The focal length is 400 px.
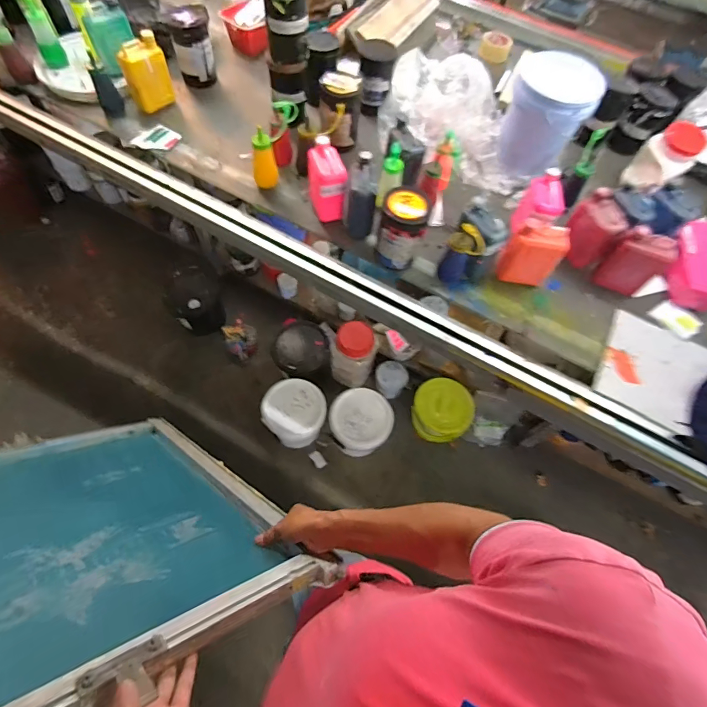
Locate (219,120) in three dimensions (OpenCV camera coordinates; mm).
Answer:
(-406, -705, 1220)

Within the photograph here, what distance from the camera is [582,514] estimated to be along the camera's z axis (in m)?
1.43

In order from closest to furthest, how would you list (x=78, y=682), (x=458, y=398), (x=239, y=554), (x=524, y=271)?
1. (x=78, y=682)
2. (x=239, y=554)
3. (x=524, y=271)
4. (x=458, y=398)

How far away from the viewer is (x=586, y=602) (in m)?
0.22

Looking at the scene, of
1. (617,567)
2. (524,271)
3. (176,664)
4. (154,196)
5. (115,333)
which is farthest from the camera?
(115,333)

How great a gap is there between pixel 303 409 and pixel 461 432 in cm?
54.5

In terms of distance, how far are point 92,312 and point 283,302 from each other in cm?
82.6

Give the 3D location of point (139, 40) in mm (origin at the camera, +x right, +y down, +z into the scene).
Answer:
(-542, -793, 1023)

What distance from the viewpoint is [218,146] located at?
1.19m

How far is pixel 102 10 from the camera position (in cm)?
105.8

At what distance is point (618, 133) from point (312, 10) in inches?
41.73

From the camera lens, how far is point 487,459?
154.6 centimetres

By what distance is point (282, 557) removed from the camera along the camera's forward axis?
62.3cm

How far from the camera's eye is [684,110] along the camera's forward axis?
1242mm

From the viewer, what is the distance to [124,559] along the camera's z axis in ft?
1.99

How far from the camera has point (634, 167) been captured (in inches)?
45.33

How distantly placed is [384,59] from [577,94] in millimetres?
509

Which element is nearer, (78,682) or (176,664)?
(78,682)

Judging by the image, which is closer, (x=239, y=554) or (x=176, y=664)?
(x=176, y=664)

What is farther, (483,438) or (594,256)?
(483,438)

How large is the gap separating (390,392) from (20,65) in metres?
1.48

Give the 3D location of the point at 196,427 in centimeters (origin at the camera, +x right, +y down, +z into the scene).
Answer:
(-58.3, 27.6, 149.4)

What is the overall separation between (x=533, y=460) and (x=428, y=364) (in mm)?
513
